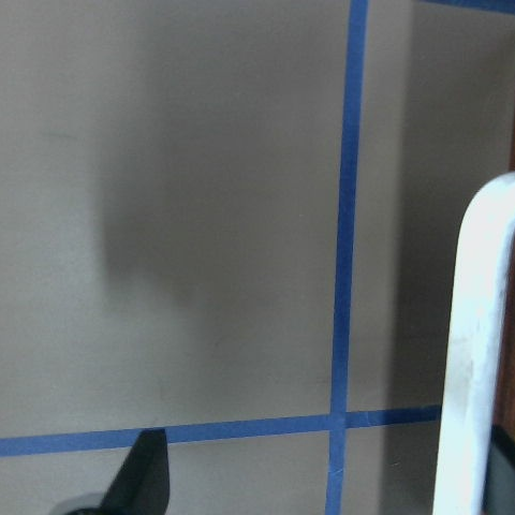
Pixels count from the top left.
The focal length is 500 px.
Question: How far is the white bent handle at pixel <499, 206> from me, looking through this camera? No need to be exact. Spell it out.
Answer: Thirteen centimetres

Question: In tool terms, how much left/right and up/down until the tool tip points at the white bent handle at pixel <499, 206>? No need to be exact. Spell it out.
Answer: Five centimetres right, then seven centimetres up

